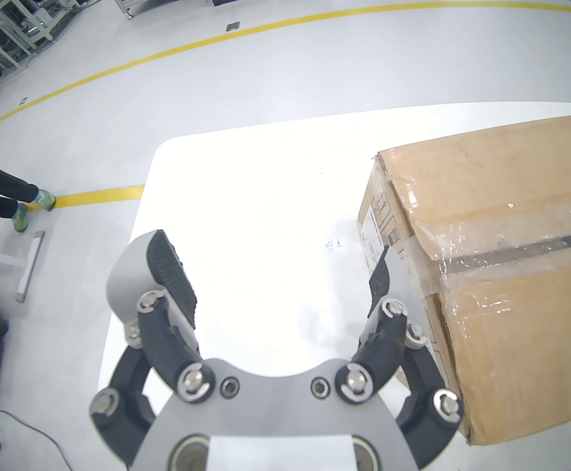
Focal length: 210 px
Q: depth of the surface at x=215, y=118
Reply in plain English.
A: In this image, the depth of the surface at x=215, y=118 is roughly 134.9 cm.
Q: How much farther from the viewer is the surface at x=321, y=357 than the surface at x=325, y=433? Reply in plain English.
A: Taking the surface at x=325, y=433 as the reference, the surface at x=321, y=357 is farther away by 24.9 cm.
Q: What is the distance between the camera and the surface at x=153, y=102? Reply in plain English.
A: The depth of the surface at x=153, y=102 is 152.8 cm.
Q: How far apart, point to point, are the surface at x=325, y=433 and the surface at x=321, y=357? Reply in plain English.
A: distance from the surface at x=325, y=433 to the surface at x=321, y=357 is roughly 28.2 cm
